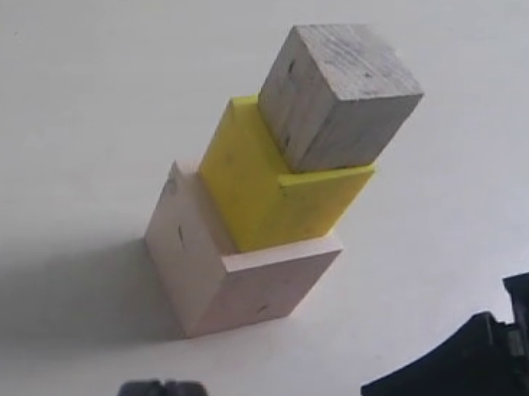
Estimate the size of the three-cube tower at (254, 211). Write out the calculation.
Actual span ≈ 19.9 cm
Endpoints: (174, 307), (392, 48)
Span in the image = √((392 - 174)² + (307 - 48)²) = 339 px
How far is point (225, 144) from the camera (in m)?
0.380
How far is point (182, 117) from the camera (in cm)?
56.0
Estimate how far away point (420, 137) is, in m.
0.622
